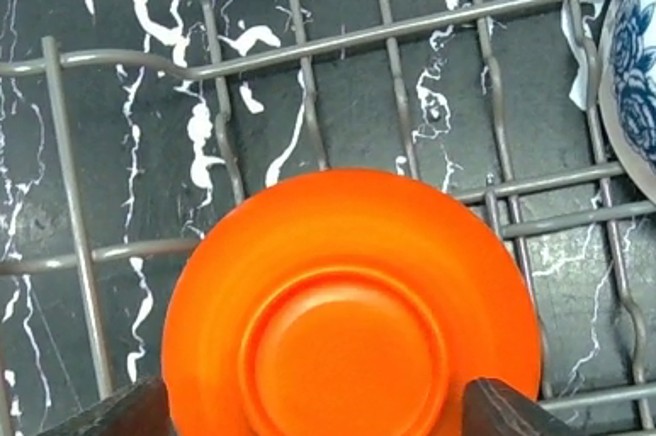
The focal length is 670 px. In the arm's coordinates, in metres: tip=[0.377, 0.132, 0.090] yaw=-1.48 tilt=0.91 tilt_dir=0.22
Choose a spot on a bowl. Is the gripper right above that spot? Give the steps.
Bowl: at (340, 307)
Going straight down, the gripper lands at: (315, 390)
Offset right in the picture ≈ 0.006 m
Offset up in the picture ≈ 0.019 m
Picture right, in the arm's axes = (cos(yaw), sin(yaw)) = (cos(-1.48), sin(-1.48)) = (0.091, -0.996)
Picture up, in the arm's axes = (-sin(yaw), cos(yaw)) = (0.996, 0.091)
Move = offset right · picture right + offset up · picture up = 0.006 · (0.091, -0.996) + 0.019 · (0.996, 0.091) = (0.019, -0.004) m
Target = tip + move = (0.377, 0.132) + (0.019, -0.004) = (0.396, 0.128) m
Distance to move = √(0.019² + (-0.004)²) = 0.019 m
Lined up (within 0.02 m)? 0.019 < 0.02, so yes
